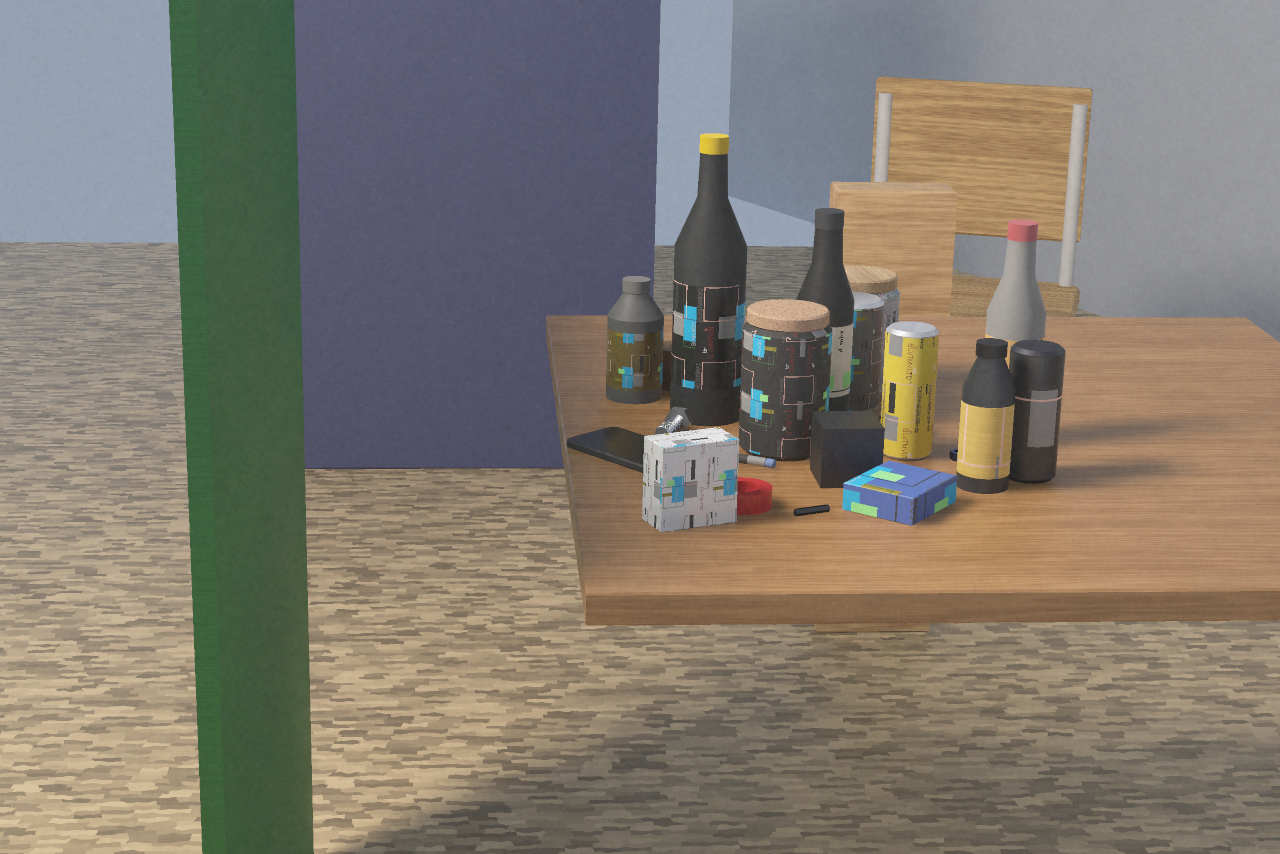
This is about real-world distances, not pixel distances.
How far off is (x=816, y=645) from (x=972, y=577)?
1.875 meters

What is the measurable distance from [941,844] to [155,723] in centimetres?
122.1

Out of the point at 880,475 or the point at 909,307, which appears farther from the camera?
the point at 909,307

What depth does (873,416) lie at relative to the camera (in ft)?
7.064

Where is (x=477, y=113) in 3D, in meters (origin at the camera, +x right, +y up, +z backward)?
(-0.327, 0.630, -4.426)

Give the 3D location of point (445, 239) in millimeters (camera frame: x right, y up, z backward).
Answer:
(-397, 383, -4496)

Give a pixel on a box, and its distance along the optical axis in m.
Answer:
[899,492], 2.034 m

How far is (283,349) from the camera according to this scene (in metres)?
2.476

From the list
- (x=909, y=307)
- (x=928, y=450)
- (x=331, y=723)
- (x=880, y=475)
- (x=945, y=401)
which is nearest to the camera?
(x=880, y=475)

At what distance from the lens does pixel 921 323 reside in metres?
2.210

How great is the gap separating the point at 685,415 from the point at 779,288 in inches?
159.27

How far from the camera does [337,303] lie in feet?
14.822

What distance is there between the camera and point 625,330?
2365 millimetres

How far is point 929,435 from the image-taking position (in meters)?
2.213

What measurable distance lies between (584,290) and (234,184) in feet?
8.561

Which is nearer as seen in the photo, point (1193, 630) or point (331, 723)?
point (331, 723)

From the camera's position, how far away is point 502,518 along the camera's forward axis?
435.0cm

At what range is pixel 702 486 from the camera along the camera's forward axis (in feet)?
6.560
